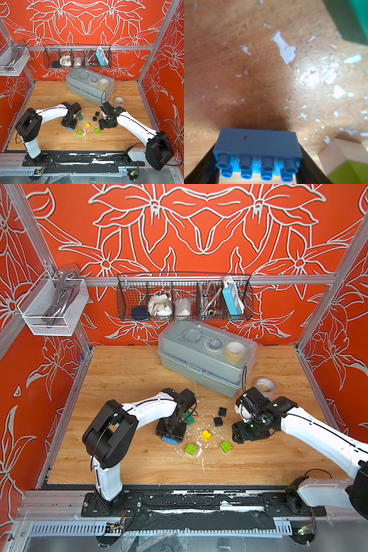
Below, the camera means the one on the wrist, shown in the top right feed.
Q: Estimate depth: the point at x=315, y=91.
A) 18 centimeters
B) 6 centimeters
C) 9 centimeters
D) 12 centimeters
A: C
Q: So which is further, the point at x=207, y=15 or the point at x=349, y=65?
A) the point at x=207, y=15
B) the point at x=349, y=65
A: B
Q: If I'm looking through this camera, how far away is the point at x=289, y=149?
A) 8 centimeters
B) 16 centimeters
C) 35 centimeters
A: A
